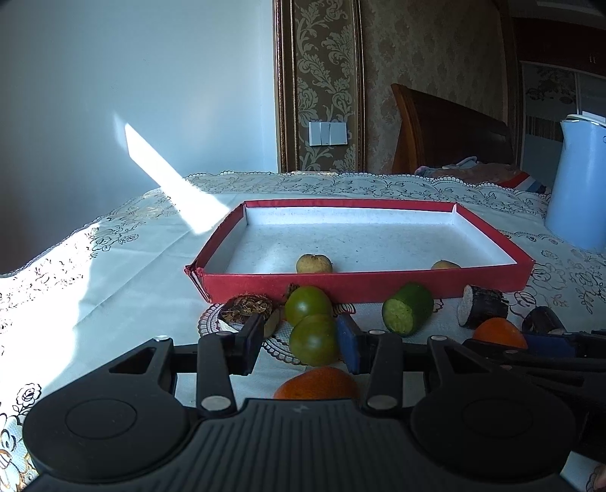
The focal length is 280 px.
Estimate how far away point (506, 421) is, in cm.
4.3
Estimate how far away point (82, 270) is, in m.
0.28
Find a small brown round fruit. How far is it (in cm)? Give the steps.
Position in the image: (310, 263)
Edge pixels: (296, 263), (331, 263)
Size in pixels = 331 - 296 = 35 px
Real size ≈ 3.0 cm
Depth = focal length × real size / size in pixels = 280 × 3.0 / 35 = 24.0 cm
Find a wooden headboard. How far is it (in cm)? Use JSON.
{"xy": [440, 132], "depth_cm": 126.9}
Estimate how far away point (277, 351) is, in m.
0.18
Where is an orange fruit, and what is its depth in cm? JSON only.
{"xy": [495, 330], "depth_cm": 13.8}
